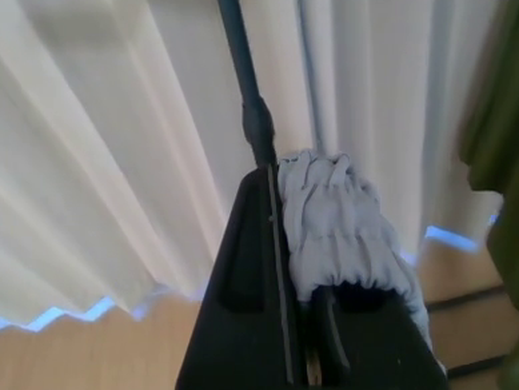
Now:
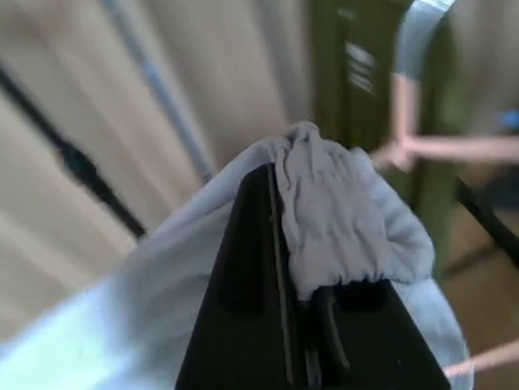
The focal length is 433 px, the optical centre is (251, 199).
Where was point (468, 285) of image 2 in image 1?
out of view
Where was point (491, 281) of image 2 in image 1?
out of view
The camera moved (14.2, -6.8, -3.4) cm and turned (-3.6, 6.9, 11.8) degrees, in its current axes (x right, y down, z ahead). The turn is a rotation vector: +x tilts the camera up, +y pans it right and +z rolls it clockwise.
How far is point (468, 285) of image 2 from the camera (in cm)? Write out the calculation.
In image 1: out of view, so can't triangulate
Depth by eye ≈ 112.4 cm
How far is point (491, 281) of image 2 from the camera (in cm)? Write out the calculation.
In image 1: out of view, so can't triangulate
Depth by eye ≈ 111.6 cm
